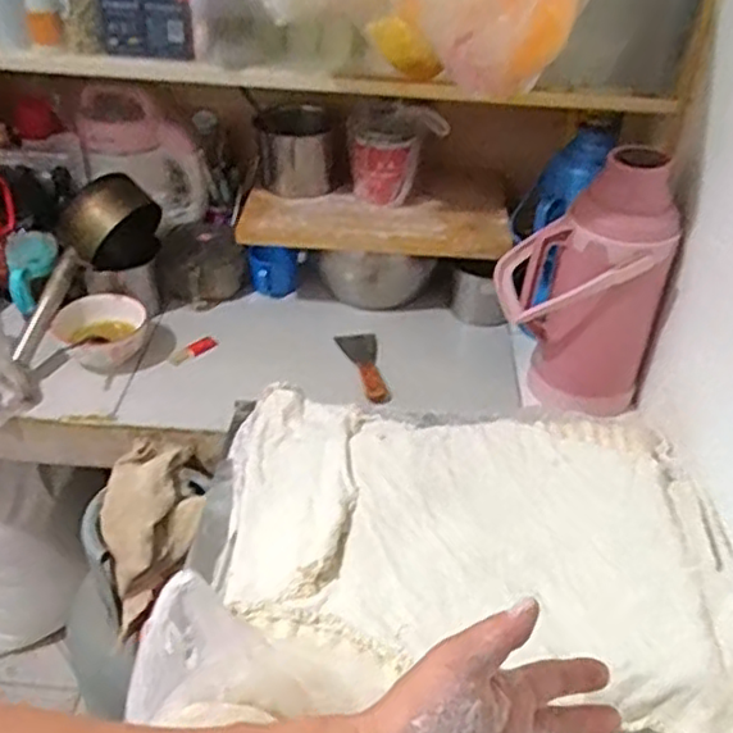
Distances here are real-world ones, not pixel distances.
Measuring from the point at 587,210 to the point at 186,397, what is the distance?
26.71 inches

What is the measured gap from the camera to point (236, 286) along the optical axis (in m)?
1.42

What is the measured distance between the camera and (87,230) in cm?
118.7

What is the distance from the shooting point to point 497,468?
0.92 metres

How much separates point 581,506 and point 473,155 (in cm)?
70.8

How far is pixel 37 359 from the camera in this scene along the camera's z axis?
3.903ft

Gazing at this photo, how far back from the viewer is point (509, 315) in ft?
3.86

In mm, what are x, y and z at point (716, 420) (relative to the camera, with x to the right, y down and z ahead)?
(429, 67, 942)

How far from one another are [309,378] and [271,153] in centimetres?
40.8

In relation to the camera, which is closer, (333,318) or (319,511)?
(319,511)

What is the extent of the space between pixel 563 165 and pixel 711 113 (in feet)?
0.74

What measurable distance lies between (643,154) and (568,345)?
0.893 feet

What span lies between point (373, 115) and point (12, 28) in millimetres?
545

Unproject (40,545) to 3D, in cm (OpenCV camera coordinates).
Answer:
(-63.8, 35.0, 150.5)

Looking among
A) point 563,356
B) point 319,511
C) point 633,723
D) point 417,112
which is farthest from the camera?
point 417,112

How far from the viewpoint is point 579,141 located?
1.15 m

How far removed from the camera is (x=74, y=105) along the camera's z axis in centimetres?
135.6

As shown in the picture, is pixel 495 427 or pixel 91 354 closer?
pixel 495 427

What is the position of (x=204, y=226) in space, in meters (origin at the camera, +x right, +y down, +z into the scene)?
(-0.303, -0.262, 1.438)

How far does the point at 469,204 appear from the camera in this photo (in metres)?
1.39

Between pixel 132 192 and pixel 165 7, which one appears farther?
pixel 132 192

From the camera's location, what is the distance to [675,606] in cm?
77.3

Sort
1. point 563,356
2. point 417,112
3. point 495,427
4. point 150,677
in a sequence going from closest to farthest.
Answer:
point 150,677
point 495,427
point 563,356
point 417,112
